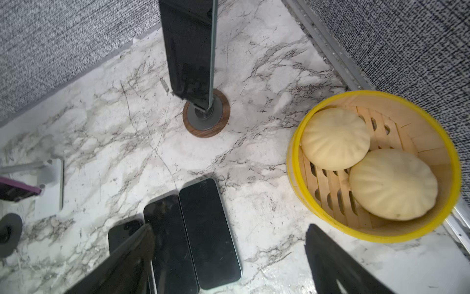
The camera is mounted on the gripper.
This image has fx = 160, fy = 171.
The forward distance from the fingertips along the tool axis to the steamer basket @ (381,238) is 4.4cm.
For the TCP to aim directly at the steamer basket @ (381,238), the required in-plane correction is 15.7cm right and 7.0cm down.
